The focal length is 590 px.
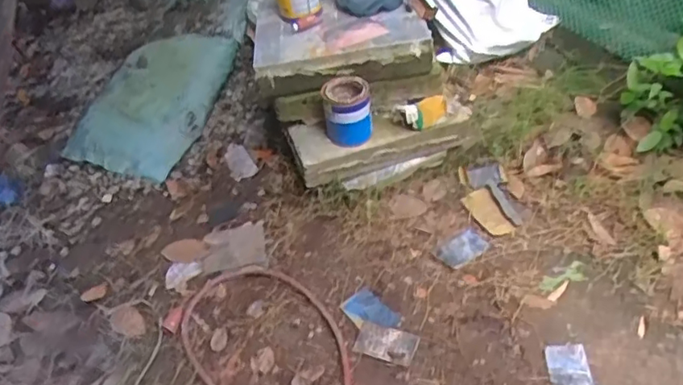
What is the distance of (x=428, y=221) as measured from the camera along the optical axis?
1.347 m

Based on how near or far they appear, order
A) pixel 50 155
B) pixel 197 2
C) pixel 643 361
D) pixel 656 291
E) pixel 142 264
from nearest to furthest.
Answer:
pixel 643 361
pixel 656 291
pixel 142 264
pixel 50 155
pixel 197 2

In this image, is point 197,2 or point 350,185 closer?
point 350,185

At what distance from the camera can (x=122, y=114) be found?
164.0 cm

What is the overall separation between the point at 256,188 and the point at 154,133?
364 millimetres

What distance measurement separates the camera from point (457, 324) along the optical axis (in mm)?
1155

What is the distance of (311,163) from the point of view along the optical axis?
134.1 centimetres

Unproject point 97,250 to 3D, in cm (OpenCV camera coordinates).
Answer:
(-58.5, 14.0, 142.8)

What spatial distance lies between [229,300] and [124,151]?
1.895 ft

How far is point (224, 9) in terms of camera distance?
6.294 feet

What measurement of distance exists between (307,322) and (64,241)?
26.23 inches

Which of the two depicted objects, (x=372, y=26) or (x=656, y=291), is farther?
(x=372, y=26)

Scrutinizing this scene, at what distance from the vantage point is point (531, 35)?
178.7cm

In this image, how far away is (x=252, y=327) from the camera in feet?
3.894

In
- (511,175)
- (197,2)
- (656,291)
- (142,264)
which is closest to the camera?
(656,291)

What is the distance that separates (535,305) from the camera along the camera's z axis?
1.152m

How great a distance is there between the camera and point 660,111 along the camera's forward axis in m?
1.400

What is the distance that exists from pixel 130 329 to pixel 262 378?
280 mm

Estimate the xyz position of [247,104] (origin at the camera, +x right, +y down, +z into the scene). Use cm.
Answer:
(-27.2, -25.6, 172.0)

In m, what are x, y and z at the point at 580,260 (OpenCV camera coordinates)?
(0.502, 0.143, 1.236)

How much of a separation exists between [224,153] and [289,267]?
1.501 feet

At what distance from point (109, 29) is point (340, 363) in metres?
1.704

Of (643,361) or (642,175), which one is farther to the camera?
(642,175)
